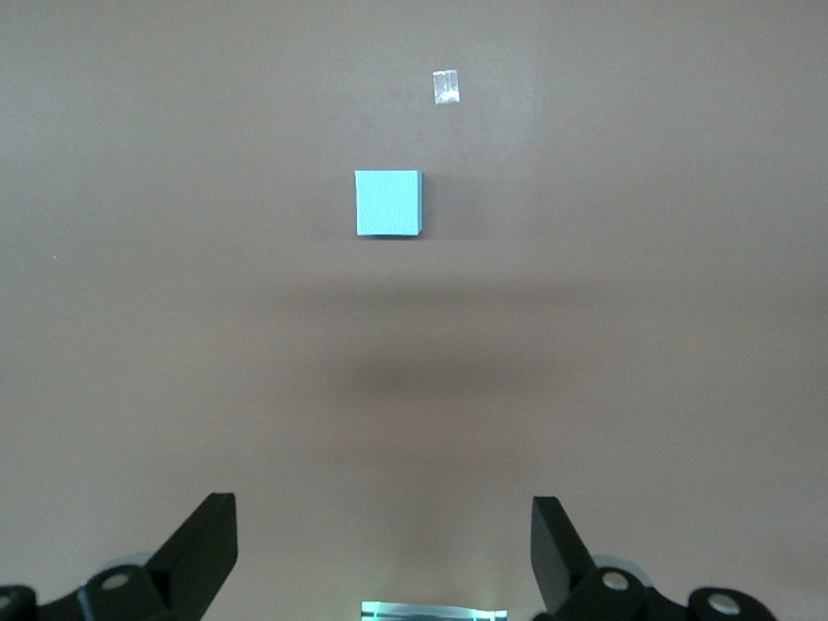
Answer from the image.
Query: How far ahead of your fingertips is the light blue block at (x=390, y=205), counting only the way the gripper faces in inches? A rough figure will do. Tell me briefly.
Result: Still 13 in.
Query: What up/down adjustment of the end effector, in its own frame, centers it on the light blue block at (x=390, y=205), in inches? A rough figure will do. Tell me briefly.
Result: Move 6 in up.
